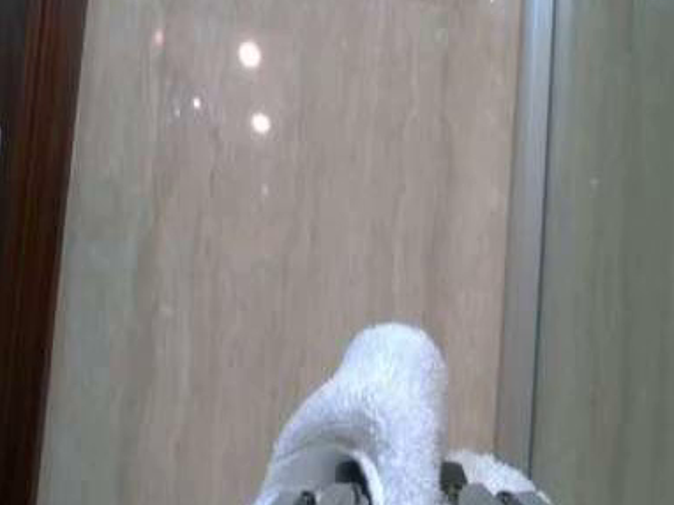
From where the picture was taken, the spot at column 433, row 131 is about 71.6 cm away.
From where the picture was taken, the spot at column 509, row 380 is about 65.8 cm away.
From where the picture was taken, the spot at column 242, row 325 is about 66.8 cm away.
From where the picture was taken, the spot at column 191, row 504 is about 64.2 cm away.
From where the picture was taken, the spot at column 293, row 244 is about 68.3 cm away.
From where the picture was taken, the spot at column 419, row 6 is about 72.5 cm away.
